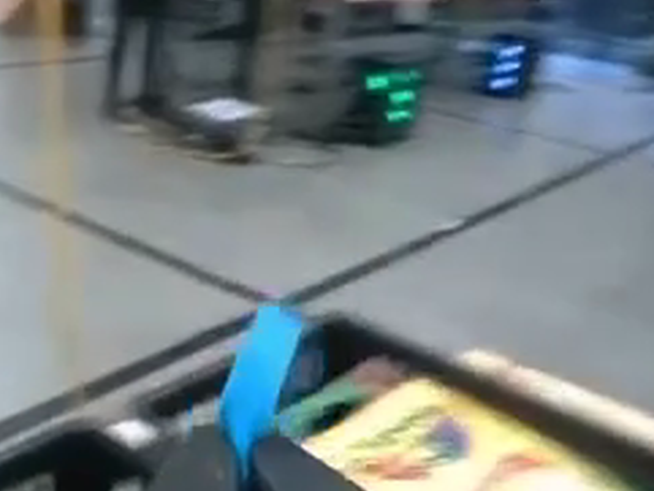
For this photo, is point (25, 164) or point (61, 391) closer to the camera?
Point (61, 391).
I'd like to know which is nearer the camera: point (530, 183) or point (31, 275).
Point (31, 275).
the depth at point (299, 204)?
Approx. 3.73 m.
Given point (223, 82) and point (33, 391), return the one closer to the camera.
Point (33, 391).
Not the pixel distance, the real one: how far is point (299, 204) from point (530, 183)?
Approx. 1.33 m.
